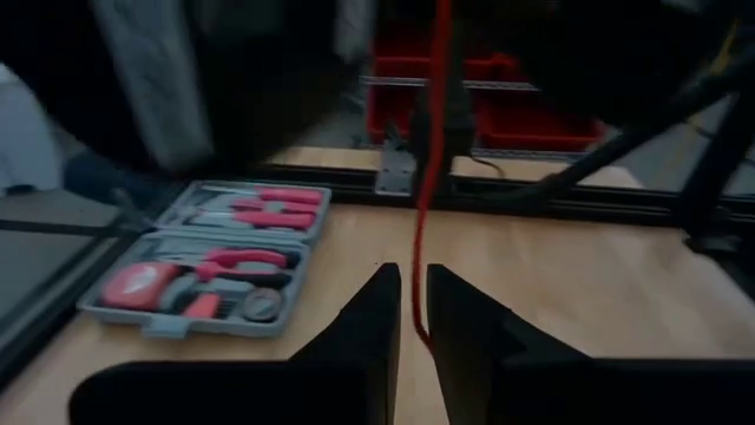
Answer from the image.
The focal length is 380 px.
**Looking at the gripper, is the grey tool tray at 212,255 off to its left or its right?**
Left.

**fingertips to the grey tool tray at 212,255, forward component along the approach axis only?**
291 mm.

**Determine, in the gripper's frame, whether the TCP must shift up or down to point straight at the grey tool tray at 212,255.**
Down.

